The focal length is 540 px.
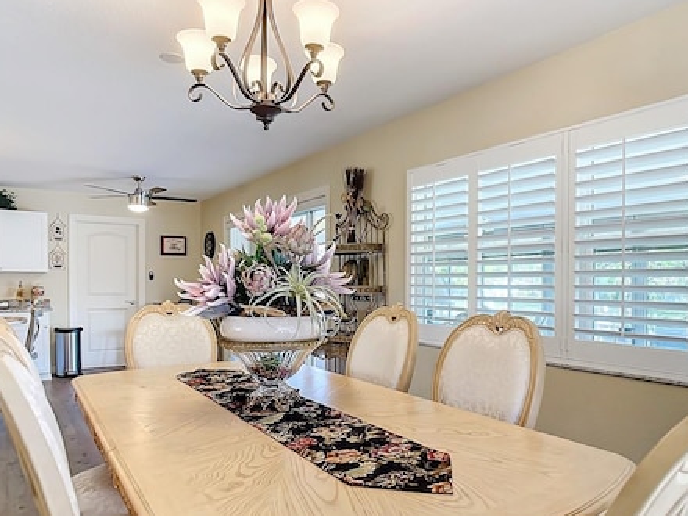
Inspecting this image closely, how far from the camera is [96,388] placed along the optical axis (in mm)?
2183

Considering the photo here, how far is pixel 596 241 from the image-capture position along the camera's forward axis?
260cm

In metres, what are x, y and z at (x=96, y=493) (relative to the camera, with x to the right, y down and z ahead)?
(-0.85, 0.81, 1.82)

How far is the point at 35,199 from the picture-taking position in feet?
23.3

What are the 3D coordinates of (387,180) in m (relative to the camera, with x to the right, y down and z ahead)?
(0.33, -0.58, 4.11)

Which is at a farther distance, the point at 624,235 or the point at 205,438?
the point at 624,235

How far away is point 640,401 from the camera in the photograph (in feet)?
7.79

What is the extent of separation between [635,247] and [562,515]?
1.80m

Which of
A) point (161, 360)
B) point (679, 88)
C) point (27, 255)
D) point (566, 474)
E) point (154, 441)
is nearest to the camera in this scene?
point (566, 474)

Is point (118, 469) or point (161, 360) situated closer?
point (118, 469)

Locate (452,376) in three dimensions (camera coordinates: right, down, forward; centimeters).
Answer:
(44, 48, 212)

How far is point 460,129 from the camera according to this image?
344 centimetres

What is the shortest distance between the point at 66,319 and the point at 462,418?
686 cm

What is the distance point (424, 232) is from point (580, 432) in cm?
164

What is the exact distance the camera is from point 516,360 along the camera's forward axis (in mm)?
1894

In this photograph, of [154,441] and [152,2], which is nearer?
[154,441]

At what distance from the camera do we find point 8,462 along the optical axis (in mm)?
3585

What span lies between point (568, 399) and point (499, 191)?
1.22 m

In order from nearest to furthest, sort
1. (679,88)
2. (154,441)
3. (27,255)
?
(154,441) → (679,88) → (27,255)

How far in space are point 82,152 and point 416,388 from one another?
146 inches

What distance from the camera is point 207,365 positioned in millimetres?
2806

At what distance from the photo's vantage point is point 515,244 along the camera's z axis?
3.01 metres

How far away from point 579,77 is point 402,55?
2.95 feet
